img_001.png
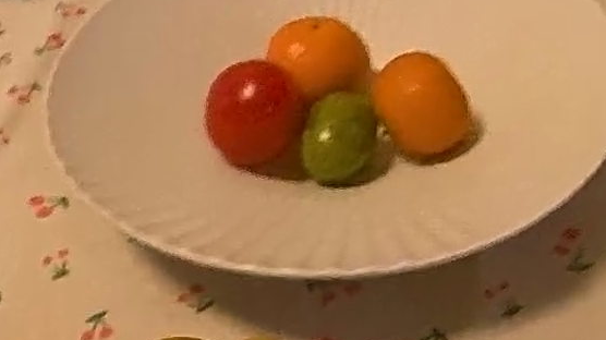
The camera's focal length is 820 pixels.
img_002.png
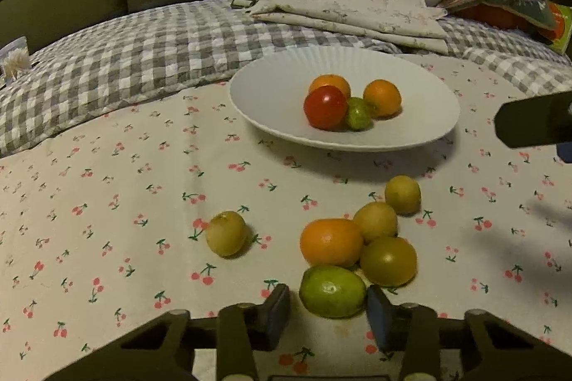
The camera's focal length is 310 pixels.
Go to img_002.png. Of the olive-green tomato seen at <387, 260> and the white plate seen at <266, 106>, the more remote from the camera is the white plate.
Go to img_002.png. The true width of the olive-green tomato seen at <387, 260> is 0.03 m.
